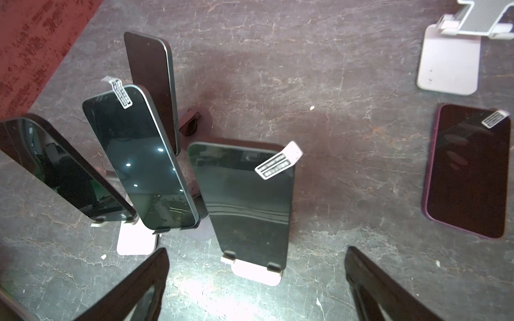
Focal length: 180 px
Is the black phone located at x=49, y=163 beyond where the jaws end up after a 6 cm advance along their pointing direction? Answer yes or no.

yes

Say whether the arm needs to shift left or right to align with the black phone located at x=49, y=163.

left

In the approach direction, what's the distance between the fingertips and the purple-cased phone located at x=464, y=192? (Unit: cm) Roughly is fine.

10

Sideways distance, fingertips to the white phone stand located at x=450, y=54? (Unit: cm) Roughly is fine. Use signs: + is right.

29

sideways offset the purple-cased phone located at x=464, y=192 vs gripper
(Unit: cm) Roughly is fine. Count right as positive.

25

